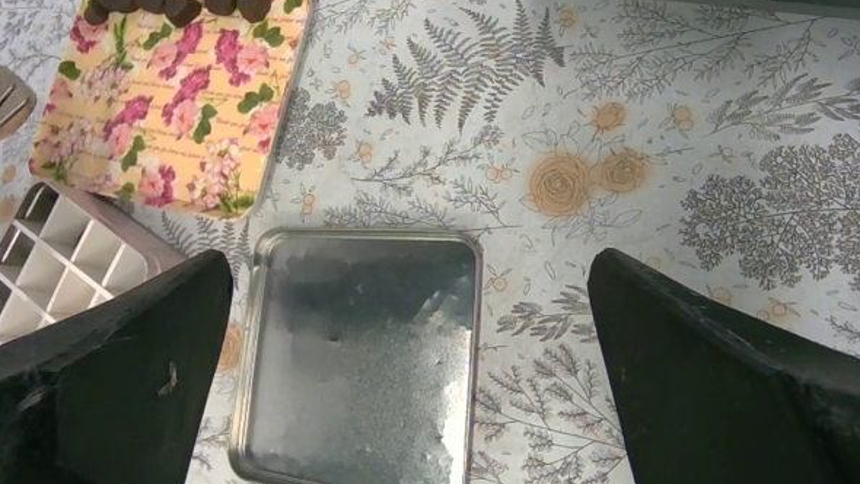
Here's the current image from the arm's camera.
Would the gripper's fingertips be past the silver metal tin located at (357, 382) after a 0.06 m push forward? No
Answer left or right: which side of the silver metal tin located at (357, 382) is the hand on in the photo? Right
